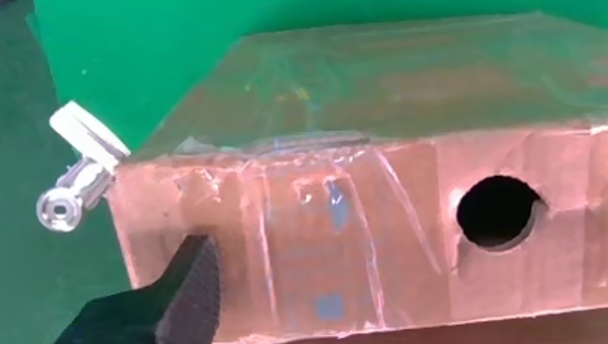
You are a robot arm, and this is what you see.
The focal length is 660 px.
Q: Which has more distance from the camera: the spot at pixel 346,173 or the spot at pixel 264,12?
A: The spot at pixel 264,12, it's more distant.
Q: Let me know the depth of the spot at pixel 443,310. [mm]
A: I'd say 147 millimeters.
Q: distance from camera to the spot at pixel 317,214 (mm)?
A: Roughly 143 millimeters from the viewpoint.
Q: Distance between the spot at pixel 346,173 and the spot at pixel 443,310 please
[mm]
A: Approximately 40 millimeters.
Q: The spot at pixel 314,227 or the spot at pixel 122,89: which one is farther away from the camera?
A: That would be the spot at pixel 122,89.
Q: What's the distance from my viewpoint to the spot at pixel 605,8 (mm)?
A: Somewhere near 345 millimeters.
